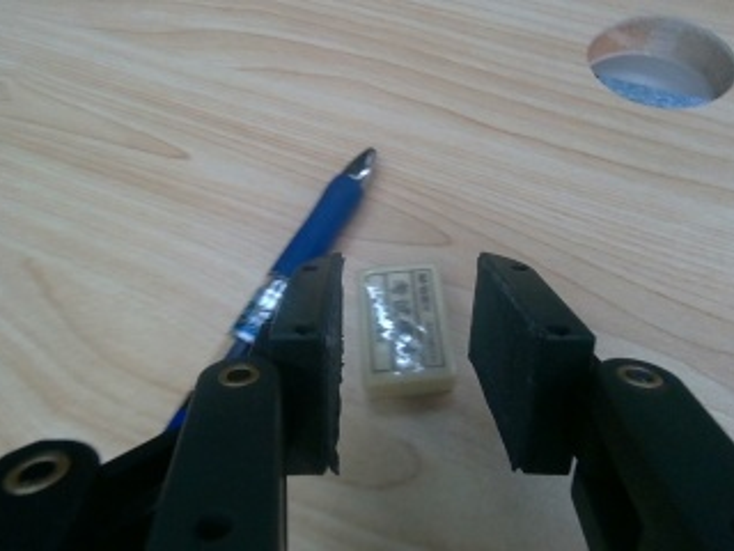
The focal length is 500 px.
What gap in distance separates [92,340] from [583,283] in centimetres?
14.2

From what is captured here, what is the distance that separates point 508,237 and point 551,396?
81mm

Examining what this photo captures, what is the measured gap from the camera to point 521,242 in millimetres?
149

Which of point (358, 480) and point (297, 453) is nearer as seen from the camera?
point (297, 453)

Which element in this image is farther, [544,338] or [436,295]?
[436,295]

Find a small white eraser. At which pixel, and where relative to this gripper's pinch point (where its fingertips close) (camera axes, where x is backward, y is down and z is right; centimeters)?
(402, 334), offset (-1.2, 0.8, 0.2)

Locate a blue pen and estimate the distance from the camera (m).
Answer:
(317, 237), 0.146 m

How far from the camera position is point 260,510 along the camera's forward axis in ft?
0.16

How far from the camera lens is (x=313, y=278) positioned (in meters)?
0.10

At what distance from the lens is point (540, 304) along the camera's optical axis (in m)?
0.08

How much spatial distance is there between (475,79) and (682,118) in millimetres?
70

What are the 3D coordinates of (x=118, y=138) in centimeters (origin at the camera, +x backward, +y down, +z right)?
(-18.4, -5.1, -9.3)

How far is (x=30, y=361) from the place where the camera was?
142mm

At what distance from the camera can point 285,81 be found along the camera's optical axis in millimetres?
192

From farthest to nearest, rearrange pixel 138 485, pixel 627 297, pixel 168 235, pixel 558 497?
pixel 168 235 → pixel 627 297 → pixel 558 497 → pixel 138 485

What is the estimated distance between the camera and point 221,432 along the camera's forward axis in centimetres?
6.1

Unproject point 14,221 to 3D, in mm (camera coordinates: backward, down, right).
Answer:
(-169, -19, -121)

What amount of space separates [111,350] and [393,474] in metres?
0.09

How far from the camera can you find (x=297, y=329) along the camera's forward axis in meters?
0.08
